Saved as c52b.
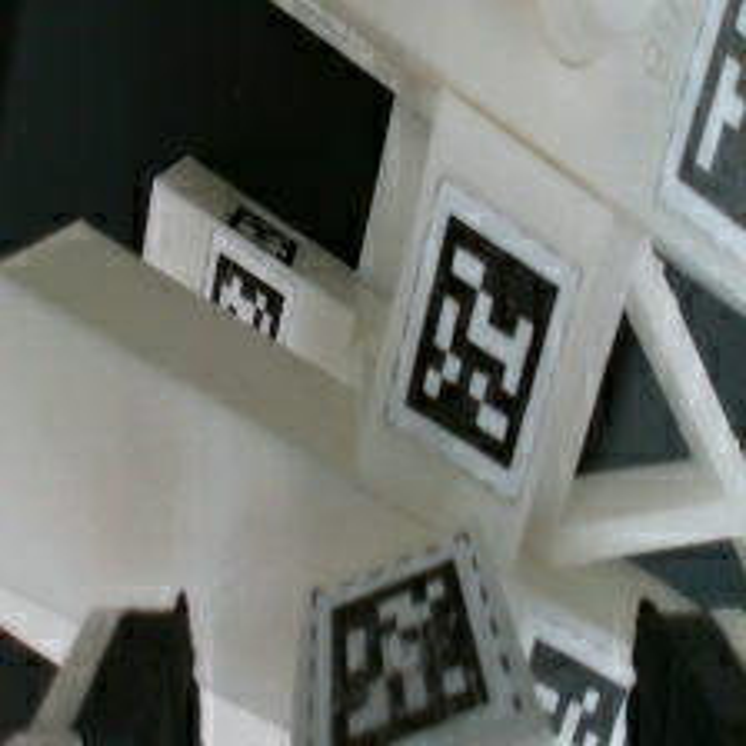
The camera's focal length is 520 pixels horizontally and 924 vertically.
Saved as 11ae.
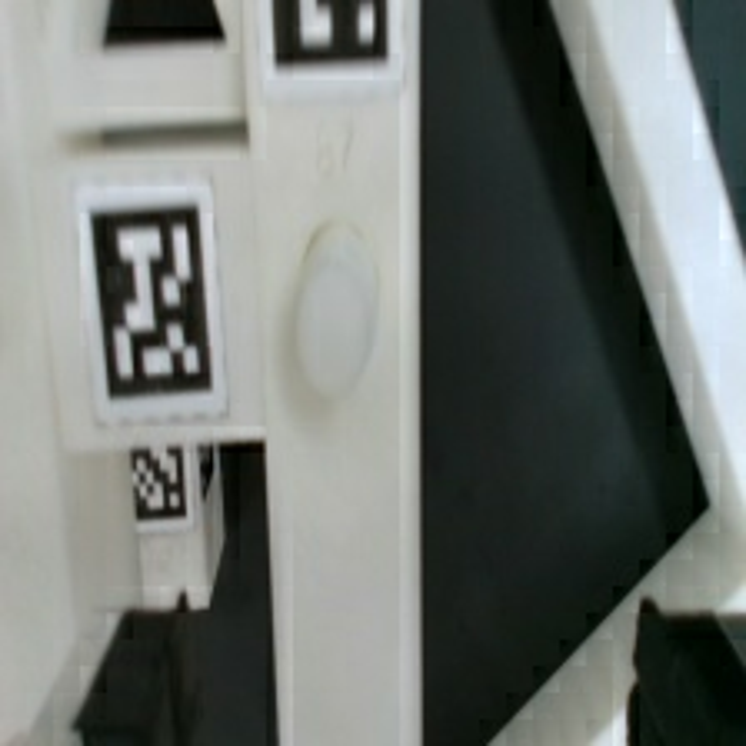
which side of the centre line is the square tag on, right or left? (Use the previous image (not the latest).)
Right.

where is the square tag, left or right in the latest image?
Left.

